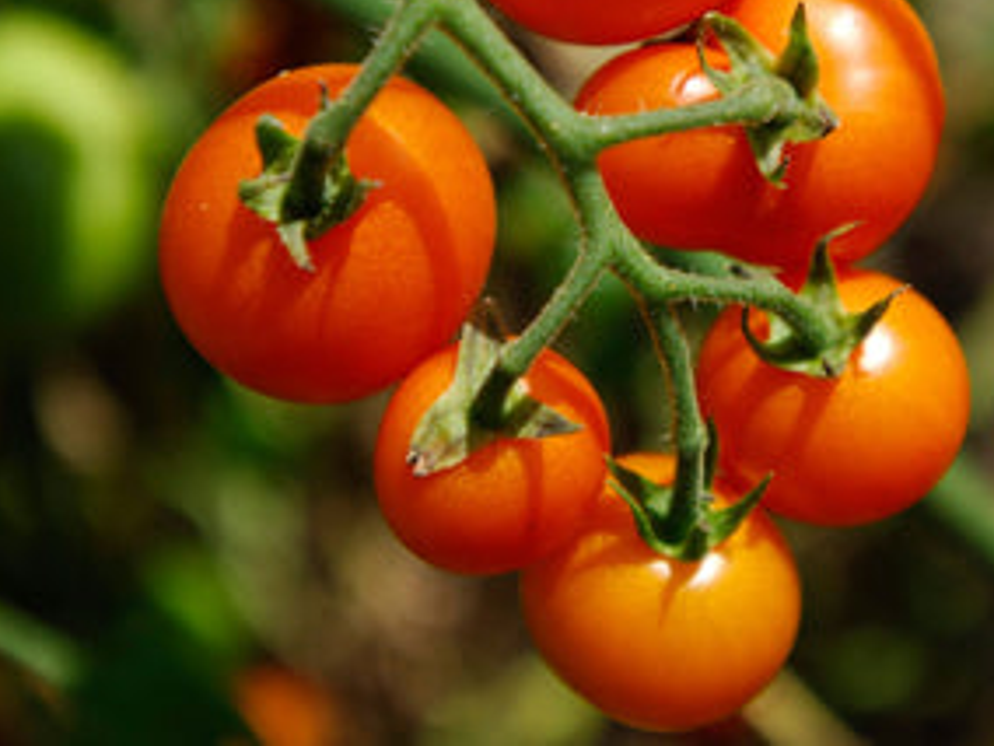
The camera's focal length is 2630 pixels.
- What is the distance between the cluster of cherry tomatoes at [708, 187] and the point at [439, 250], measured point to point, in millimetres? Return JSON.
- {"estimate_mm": 23}
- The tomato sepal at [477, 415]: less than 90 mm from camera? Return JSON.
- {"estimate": false}
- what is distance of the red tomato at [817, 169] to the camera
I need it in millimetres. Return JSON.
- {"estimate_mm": 226}
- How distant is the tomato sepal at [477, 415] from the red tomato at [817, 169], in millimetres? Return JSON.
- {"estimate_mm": 36}
